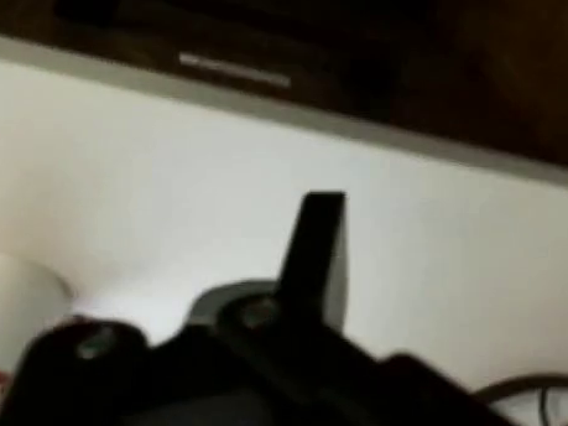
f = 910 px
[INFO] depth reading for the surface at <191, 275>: 52.4 cm
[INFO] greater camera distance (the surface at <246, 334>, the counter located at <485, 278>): the counter located at <485, 278>
